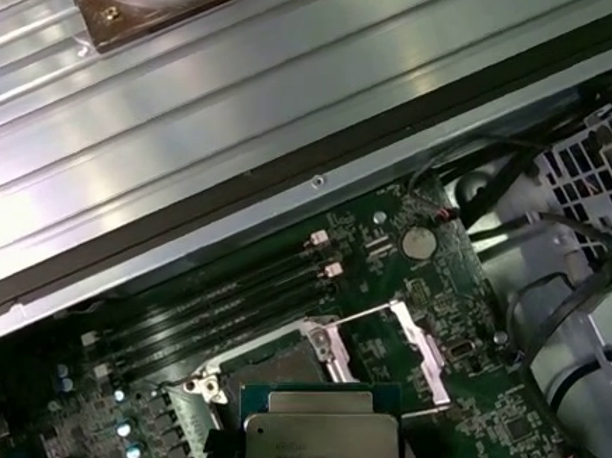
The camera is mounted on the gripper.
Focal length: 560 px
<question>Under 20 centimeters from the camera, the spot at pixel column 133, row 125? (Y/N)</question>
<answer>N</answer>
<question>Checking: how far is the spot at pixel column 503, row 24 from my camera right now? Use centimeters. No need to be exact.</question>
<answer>38 centimeters</answer>
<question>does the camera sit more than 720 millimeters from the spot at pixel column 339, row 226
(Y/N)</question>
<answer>N</answer>
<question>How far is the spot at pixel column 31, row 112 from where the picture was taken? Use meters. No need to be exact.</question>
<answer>0.37 meters</answer>
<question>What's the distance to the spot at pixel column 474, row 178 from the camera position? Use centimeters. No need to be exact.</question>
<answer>36 centimeters</answer>
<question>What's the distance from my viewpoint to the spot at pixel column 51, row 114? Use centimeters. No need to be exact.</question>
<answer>37 centimeters</answer>
